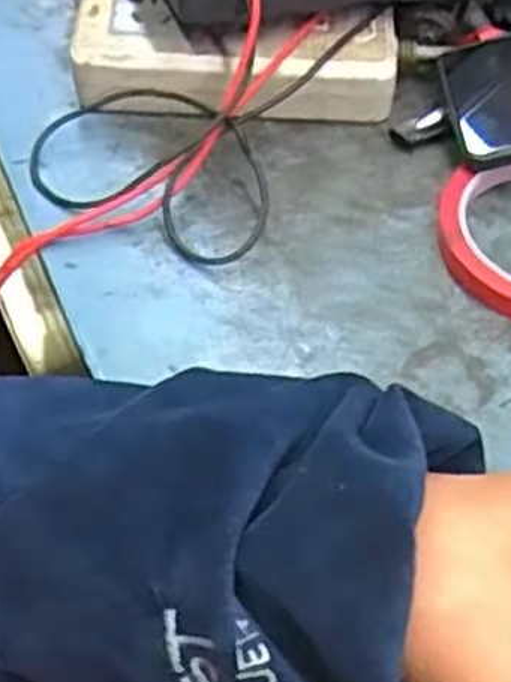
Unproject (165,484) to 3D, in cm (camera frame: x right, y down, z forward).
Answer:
(-2.3, 3.8, 25.5)

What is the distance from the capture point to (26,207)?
0.441m

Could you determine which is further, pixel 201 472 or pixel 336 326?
pixel 336 326

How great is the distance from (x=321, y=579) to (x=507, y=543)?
0.163 feet

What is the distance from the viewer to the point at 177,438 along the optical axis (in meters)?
0.266

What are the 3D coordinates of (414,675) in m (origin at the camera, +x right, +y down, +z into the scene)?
(0.040, 0.085, 0.238)

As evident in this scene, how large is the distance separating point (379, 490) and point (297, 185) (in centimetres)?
23.9

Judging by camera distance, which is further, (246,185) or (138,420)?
(246,185)

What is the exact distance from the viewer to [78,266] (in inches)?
16.48

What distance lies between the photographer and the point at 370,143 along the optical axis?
46.3 cm

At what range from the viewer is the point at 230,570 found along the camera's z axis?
0.239m

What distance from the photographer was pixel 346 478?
0.794ft

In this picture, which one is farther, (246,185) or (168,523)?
(246,185)

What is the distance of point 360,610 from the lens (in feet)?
0.748

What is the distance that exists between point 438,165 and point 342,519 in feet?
0.849

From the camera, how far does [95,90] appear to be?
1.508 ft

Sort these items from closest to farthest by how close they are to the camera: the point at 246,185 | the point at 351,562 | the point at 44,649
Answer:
1. the point at 351,562
2. the point at 44,649
3. the point at 246,185

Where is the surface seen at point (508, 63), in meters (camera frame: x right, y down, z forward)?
(0.121, -0.133, 0.459)

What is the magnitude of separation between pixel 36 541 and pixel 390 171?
0.878ft

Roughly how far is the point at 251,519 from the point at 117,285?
18.8 centimetres

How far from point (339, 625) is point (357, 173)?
0.886 feet

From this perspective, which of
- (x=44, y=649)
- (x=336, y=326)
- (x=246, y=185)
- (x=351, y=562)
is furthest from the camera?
(x=246, y=185)

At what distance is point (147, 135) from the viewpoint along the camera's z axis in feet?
1.535
